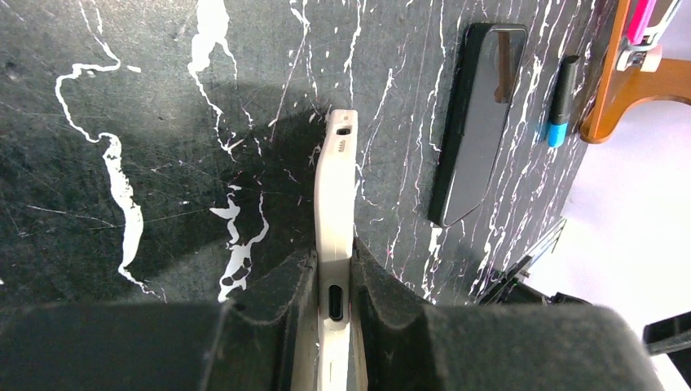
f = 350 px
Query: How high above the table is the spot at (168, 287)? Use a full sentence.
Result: Relative to the table, the height of the spot at (168, 287) is 0 mm.
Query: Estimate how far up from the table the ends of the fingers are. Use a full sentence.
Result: The tool tip's height over the table is 34 mm.
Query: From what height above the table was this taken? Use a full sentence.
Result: The camera is 121 mm above the table.
